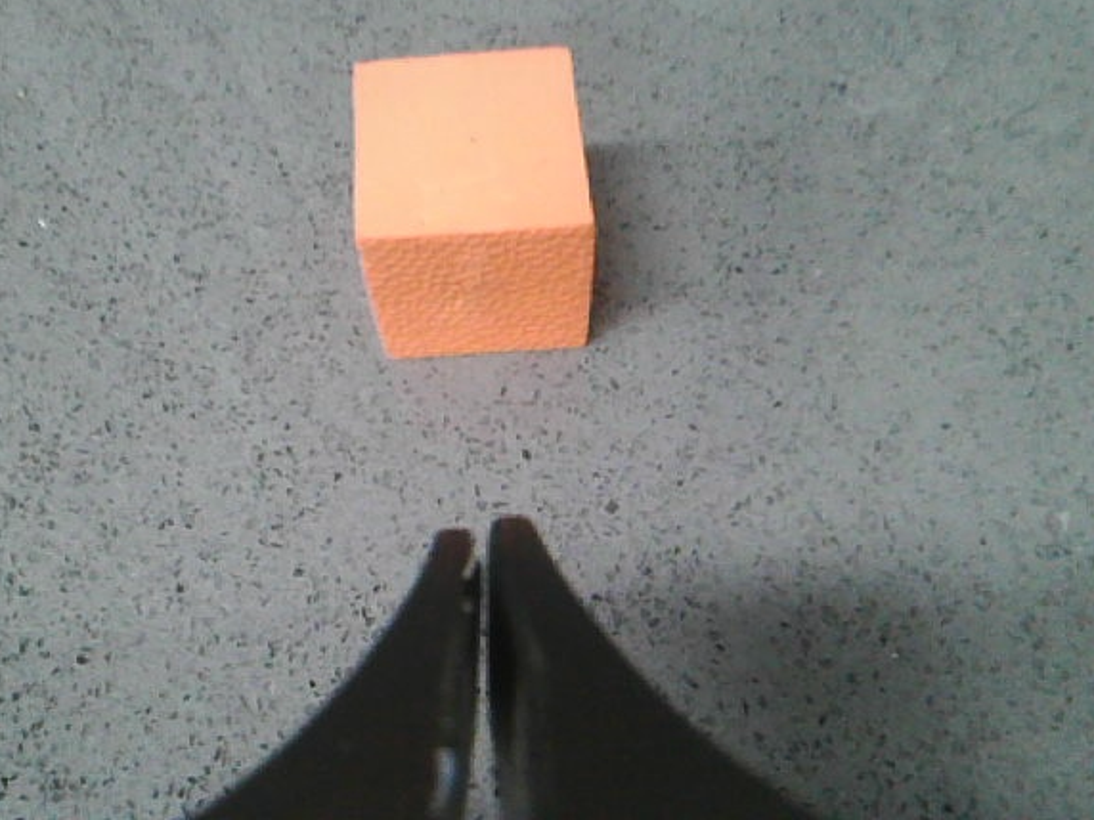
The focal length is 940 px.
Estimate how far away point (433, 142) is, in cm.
24.2
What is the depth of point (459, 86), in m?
0.252
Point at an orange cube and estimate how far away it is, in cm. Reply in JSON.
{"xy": [475, 226], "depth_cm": 22.6}
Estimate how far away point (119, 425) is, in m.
0.270
